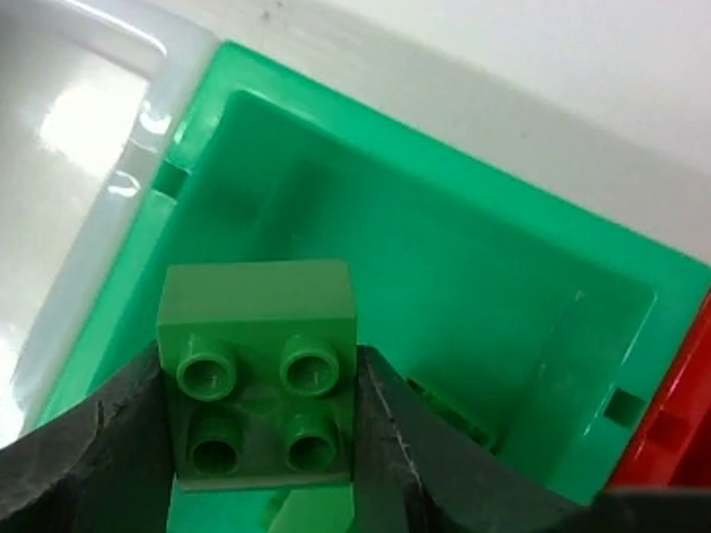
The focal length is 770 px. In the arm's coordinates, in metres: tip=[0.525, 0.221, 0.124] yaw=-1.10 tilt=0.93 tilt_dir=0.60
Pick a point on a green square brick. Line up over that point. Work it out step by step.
Green square brick: pixel (257, 338)
Spot straight below the gripper: (264, 362)
Offset right in the image: about 0.005 m
Offset up in the image: about 0.005 m
Image right, in the arm's axes = (cos(yaw), sin(yaw)) = (cos(-1.10), sin(-1.10)) = (0.454, -0.891)
Image up, in the arm's axes = (-sin(yaw), cos(yaw)) = (0.891, 0.454)
Move = offset right * image right + offset up * image up = 0.005 * (0.454, -0.891) + 0.005 * (0.891, 0.454) = (0.007, -0.002) m
Goal = tip + move = (0.525, 0.221) + (0.007, -0.002) = (0.532, 0.219) m
Length of the move = sqrt(0.007^2 + (-0.002)^2) = 0.007 m
Lined up to begin with (within 0.02 m)? 0.007 < 0.02, so yes
